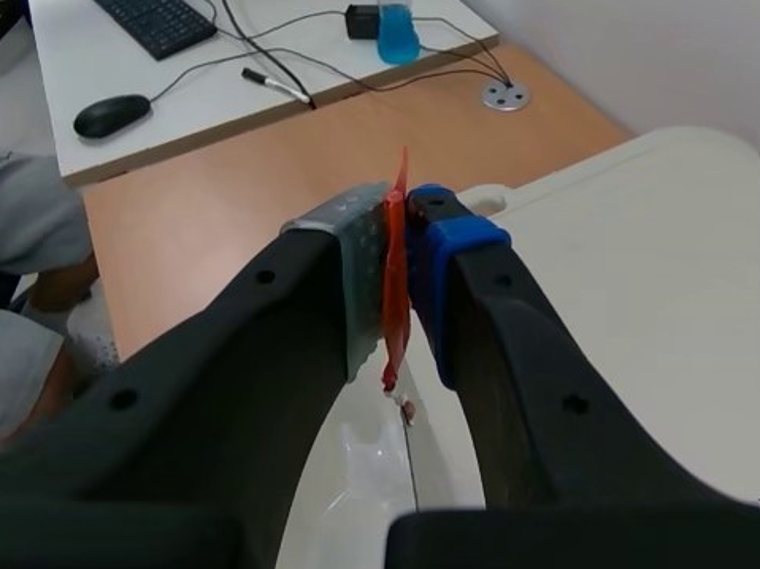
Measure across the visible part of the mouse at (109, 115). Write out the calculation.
Actual size ≈ 10.7 cm
Edge pixels: (75, 131), (147, 100)
Size in the image = √((147 - 75)² + (131 - 100)²) = 78 px
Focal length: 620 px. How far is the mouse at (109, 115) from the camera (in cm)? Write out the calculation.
Distance = focal length × actual size / size in the image = 620 × 10.7 / 78 = 85.1 cm
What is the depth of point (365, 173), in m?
0.84
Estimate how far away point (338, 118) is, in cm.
92.7
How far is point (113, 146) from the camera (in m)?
0.87
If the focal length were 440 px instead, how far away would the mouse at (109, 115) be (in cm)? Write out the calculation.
Distance = focal length × actual size / size in the image = 440 × 10.7 / 78 = 60.4 cm
